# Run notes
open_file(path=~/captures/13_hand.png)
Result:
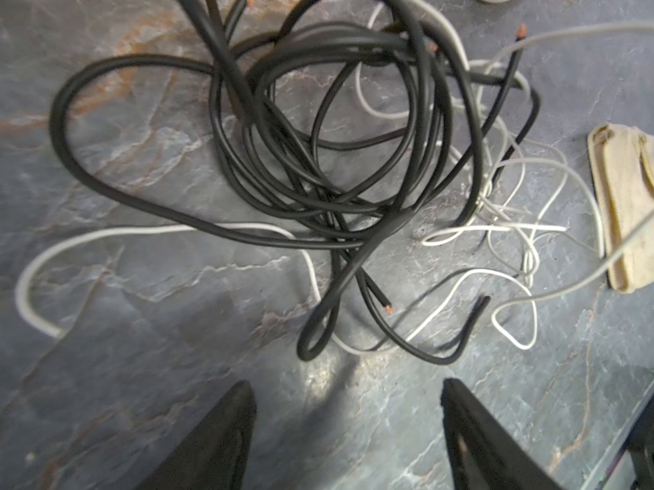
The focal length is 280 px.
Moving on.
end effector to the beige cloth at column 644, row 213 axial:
173 mm
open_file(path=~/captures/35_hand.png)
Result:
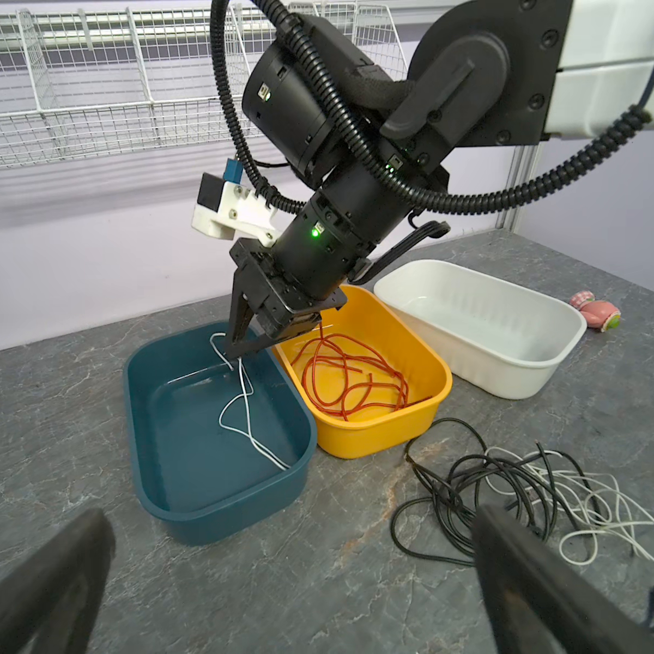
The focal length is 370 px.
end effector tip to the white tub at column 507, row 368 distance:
404 mm
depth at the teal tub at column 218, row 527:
307 mm
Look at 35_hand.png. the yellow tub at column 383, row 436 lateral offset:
103 mm right
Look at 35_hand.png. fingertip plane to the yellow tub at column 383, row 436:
219 mm
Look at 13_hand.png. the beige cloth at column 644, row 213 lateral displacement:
282 mm right
